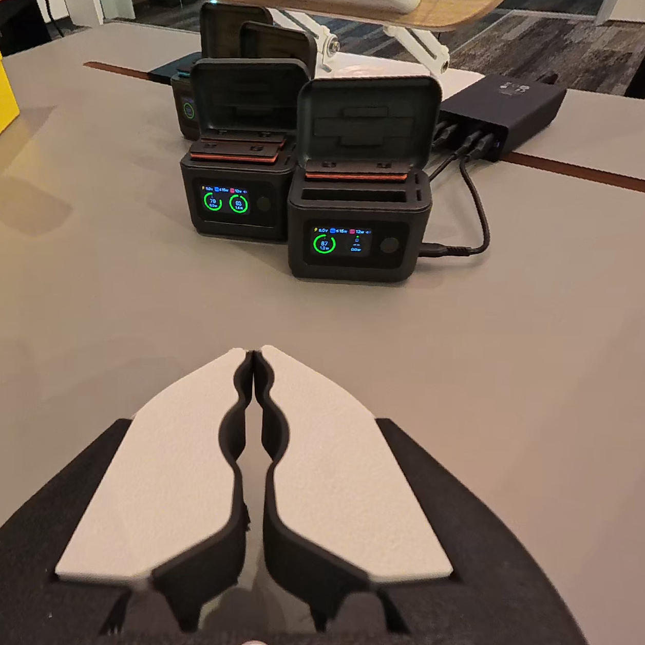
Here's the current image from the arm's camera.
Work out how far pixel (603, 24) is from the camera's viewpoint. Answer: 331.8 centimetres.
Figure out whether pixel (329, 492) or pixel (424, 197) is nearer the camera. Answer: Pixel (329, 492).
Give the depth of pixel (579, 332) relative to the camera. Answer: 24.4 centimetres.
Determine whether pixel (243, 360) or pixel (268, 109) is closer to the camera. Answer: Pixel (243, 360).
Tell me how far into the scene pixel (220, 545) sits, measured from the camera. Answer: 6.2 centimetres.
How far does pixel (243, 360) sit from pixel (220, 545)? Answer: 5.8 centimetres.
